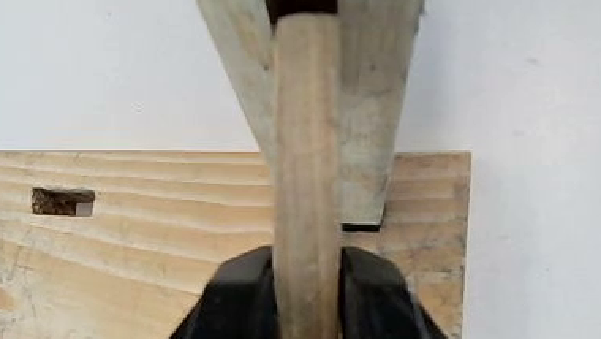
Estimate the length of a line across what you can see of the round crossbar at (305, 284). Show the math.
True span ≈ 1.0 cm
Edge pixels: (276, 285), (338, 284)
Span in pixels = √((338 - 276)² + (285 - 284)²) = 62 px
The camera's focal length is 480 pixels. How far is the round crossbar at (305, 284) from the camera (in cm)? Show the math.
Depth = focal length · true span / span in pixels = 480 · 1.0 / 62 = 7.7 cm
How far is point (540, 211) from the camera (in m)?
0.17
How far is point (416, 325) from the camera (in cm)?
6.7
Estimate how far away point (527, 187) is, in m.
0.17
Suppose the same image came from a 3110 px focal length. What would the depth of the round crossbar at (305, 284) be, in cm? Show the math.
Depth = focal length · true span / span in pixels = 3110 · 1.0 / 62 = 50.2 cm
